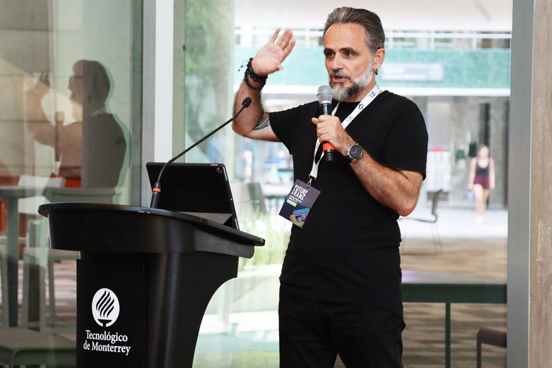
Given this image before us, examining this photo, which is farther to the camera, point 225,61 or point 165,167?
point 225,61

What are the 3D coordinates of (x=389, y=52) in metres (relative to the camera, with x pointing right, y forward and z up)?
(0.55, 5.95, 0.64)

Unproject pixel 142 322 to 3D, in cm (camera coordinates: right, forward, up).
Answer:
(-29, 270, -30)

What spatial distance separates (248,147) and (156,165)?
293 centimetres

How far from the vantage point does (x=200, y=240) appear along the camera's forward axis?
9.18ft

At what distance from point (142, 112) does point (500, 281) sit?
6.05 ft

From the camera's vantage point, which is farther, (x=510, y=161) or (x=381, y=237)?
(x=510, y=161)

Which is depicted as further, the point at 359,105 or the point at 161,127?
the point at 161,127

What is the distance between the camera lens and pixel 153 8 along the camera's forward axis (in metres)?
5.72

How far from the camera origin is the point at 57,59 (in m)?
5.53

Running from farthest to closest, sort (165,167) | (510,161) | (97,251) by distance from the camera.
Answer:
(510,161)
(165,167)
(97,251)

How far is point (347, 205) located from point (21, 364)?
243 cm

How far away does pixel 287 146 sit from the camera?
13.3 feet

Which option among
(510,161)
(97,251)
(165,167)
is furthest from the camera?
(510,161)

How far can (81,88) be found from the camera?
5.64m

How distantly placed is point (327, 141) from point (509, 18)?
2.48m

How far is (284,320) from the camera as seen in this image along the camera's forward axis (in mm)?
3619

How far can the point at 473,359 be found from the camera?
5.77 metres

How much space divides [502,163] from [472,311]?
0.74 meters

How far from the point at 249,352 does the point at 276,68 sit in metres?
2.79

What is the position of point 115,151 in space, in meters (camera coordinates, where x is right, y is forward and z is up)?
(-0.75, 5.79, 0.15)

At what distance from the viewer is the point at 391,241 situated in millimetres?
3504

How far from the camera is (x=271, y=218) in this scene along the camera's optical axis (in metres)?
6.22
